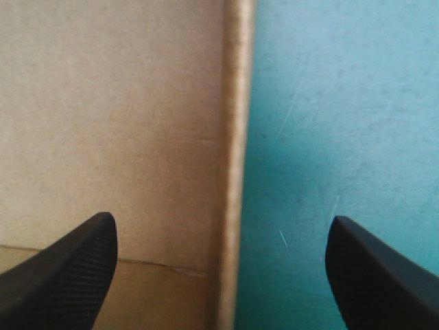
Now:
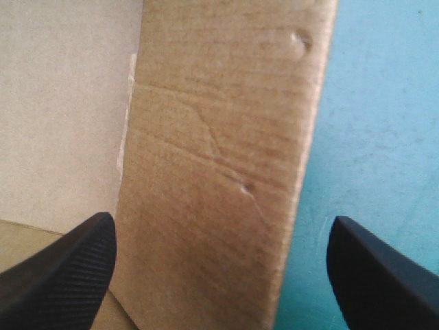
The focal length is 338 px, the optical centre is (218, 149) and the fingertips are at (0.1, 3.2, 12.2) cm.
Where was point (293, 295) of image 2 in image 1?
[304, 284]
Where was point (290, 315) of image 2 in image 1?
[301, 307]
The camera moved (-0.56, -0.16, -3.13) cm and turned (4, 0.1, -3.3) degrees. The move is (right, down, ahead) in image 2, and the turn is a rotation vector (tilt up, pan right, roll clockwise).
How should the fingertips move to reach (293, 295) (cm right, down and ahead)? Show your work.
Match in image 1: (304, 284)
Lens distortion: small
With the camera's turn undone = (304, 284) rotated by (-4, -0.1, 3.3) degrees = (297, 317)
Shift in y = 317 - 295 = 22 px
Pixels from centre = 317 - 149 = 168 px
Depth = (focal length * move down - pixels from centre * move ahead) / shift = (338 * (-0.16) - 168 * (-3.13)) / 22 = (-54.08 - (-525.84)) / 22 = 471.76 / 22 = 21.4 cm
Right of the camera = (x - centre x) * depth / focal length = (293 - 218) * 21.4 / 338 = 4.7 cm
Down from the camera = (y - centre y) * depth / focal length = (295 - 149) * 21.4 / 338 = 9.2 cm
From the fingertips = (right, down, depth) - fingertips = (4.7, 9.2, 21.4) - (0.1, 3.2, 12.2) = (4.6, 6.0, 9.2) cm
Would closing now pinch that exact spot? no
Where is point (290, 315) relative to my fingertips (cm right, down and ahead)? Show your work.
Match in image 1: (301, 307)
Lens distortion: small
With the camera's turn undone = (301, 307) rotated by (-4, -0.1, 3.3) degrees = (293, 341)
Shift in y = 341 - 315 = 26 px
Pixels from centre = 341 - 149 = 192 px
Depth = (focal length * move down - pixels from centre * move ahead) / shift = (338 * (-0.16) - 192 * (-3.13)) / 26 = (-54.08 - (-600.96)) / 26 = 546.88 / 26 = 21.0 cm
Right of the camera = (x - centre x) * depth / focal length = (290 - 218) * 21.0 / 338 = 4.5 cm
Down from the camera = (y - centre y) * depth / focal length = (315 - 149) * 21.0 / 338 = 10.3 cm
From the fingertips = (right, down, depth) - fingertips = (4.5, 10.3, 21.0) - (0.1, 3.2, 12.2) = (4.4, 7.1, 8.8) cm
Would closing now pinch that exact spot? no
